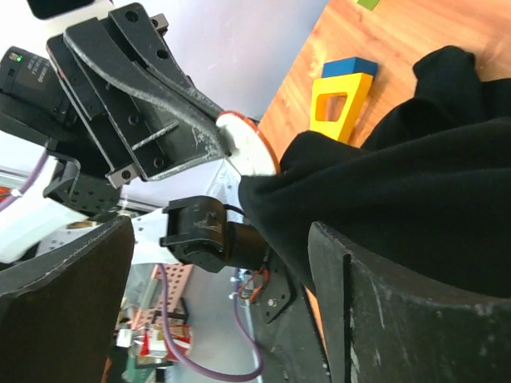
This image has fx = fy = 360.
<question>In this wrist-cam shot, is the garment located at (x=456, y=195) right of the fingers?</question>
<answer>yes</answer>
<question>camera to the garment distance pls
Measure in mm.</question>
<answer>142</answer>
